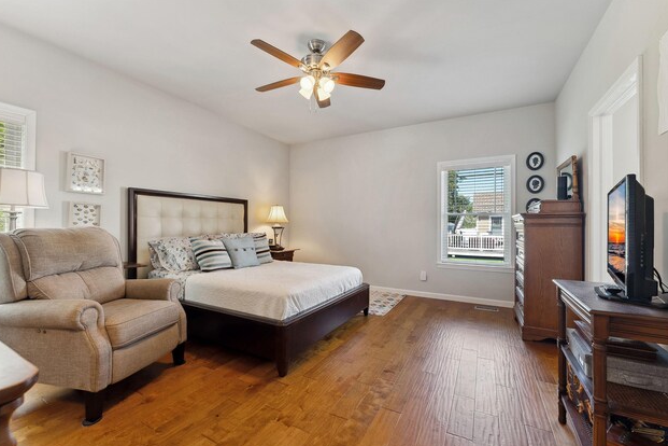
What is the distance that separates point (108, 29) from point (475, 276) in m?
4.79

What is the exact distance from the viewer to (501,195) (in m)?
4.04

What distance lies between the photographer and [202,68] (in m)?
2.90

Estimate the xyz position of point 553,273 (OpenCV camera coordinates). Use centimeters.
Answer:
(208, 48, 279)

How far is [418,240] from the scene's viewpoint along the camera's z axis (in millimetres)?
4493

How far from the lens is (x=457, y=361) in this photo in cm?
245

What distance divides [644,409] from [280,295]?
1.99 m

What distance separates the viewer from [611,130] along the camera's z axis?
7.94 ft

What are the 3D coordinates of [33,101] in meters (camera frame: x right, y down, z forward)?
(-2.52, -1.01, 2.42)

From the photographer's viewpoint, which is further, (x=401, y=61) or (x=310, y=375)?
(x=401, y=61)

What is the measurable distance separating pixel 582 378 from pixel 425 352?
1.36 m

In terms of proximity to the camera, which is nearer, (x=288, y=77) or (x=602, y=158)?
(x=602, y=158)

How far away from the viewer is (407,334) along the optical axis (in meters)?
3.01

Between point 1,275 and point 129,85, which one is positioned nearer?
point 1,275

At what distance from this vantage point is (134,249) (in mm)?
3104

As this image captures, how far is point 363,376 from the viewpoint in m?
2.20

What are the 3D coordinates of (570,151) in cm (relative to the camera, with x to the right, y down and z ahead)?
(242, -73, 302)

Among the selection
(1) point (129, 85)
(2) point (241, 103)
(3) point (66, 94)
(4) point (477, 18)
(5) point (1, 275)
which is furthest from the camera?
(2) point (241, 103)

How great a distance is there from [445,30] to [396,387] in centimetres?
274

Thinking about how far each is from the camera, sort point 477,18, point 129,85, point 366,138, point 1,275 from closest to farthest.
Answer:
point 1,275 → point 477,18 → point 129,85 → point 366,138

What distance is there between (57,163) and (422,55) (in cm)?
341

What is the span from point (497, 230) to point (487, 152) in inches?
42.6

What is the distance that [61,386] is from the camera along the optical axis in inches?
65.9
